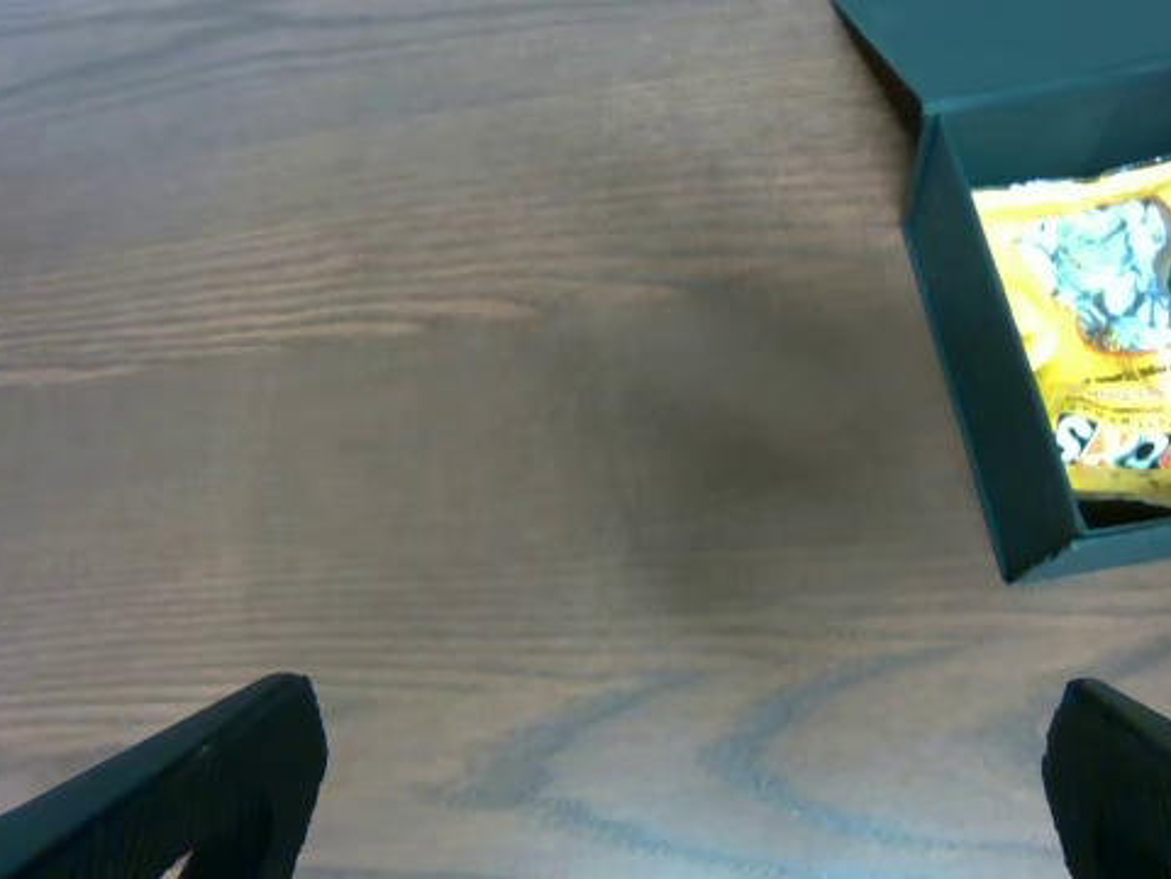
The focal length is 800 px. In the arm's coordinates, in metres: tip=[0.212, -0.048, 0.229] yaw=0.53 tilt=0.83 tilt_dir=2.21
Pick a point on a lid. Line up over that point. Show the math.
Lid: pixel (967, 50)
Where the gripper would land: (740, 740)
Error right in the picture ≈ 0.107 m
Error up in the picture ≈ 0.284 m
Picture right, in the arm's axes = (cos(yaw), sin(yaw)) = (cos(0.53), sin(0.53)) = (0.863, 0.506)
Picture up, in the arm's axes = (-sin(yaw), cos(yaw)) = (-0.506, 0.863)
Move = error right × picture right + error up × picture up = 0.107 × (0.863, 0.506) + 0.284 × (-0.506, 0.863) = (-0.051, 0.299) m
New position = tip + move = (0.212, -0.048) + (-0.051, 0.299) = (0.161, 0.251) m
Length of the move = √((-0.051)² + 0.299²) = 0.303 m
Lined up before moving (within 0.02 m)? 0.303 ≥ 0.02, so no
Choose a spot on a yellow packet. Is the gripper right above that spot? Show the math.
Yellow packet: pixel (1162, 443)
Where the gripper would land: (740, 740)
Error right in the picture ≈ 0.166 m
Error up in the picture ≈ 0.108 m
Picture right, in the arm's axes = (cos(yaw), sin(yaw)) = (cos(0.53), sin(0.53)) = (0.863, 0.506)
Picture up, in the arm's axes = (-sin(yaw), cos(yaw)) = (-0.506, 0.863)
Move = error right × picture right + error up × picture up = 0.166 × (0.863, 0.506) + 0.108 × (-0.506, 0.863) = (0.089, 0.177) m
New position = tip + move = (0.212, -0.048) + (0.089, 0.177) = (0.301, 0.129) m
Length of the move = √(0.089² + 0.177²) = 0.198 m
Lined up (within 0.02 m)? 0.198 ≥ 0.02, so no
